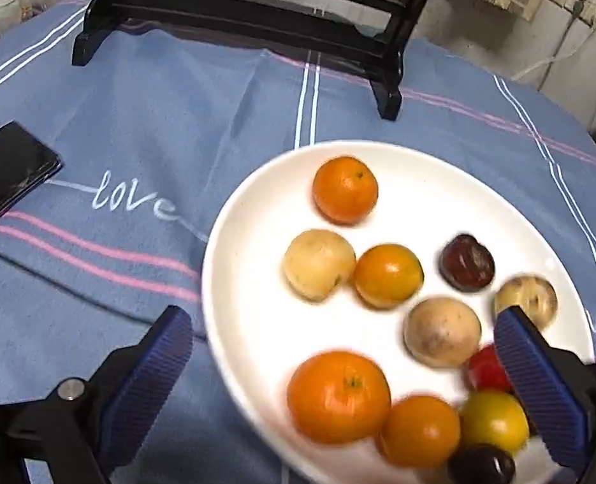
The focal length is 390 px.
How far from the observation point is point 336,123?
36.0 cm

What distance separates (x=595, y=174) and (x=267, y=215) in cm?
47.4

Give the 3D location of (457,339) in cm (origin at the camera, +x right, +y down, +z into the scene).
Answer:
(8.2, 5.3, 19.0)

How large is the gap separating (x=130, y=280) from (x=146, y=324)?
2.6 cm

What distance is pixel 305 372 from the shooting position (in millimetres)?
157

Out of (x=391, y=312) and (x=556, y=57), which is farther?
(x=556, y=57)

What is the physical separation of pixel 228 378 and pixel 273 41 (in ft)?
1.192

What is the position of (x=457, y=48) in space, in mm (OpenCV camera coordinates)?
(455, -552, 960)

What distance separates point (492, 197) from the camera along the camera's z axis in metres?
0.283

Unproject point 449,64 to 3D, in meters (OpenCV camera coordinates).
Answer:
(0.228, -0.270, 0.522)

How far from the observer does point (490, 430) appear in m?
0.153

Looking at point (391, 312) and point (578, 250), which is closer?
point (391, 312)

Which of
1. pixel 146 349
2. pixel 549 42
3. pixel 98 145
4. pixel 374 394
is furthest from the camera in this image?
pixel 549 42

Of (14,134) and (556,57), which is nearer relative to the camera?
(14,134)

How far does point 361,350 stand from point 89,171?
20.9cm

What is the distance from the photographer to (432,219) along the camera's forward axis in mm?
285

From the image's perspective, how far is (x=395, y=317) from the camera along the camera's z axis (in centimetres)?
22.7

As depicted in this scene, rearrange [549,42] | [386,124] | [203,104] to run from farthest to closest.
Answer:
[549,42]
[386,124]
[203,104]

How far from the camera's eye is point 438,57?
1.735 feet

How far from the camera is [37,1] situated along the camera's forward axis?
85.5 cm

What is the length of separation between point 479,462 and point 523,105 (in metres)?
0.538

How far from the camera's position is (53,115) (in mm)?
261

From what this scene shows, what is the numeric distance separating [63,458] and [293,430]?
118 millimetres
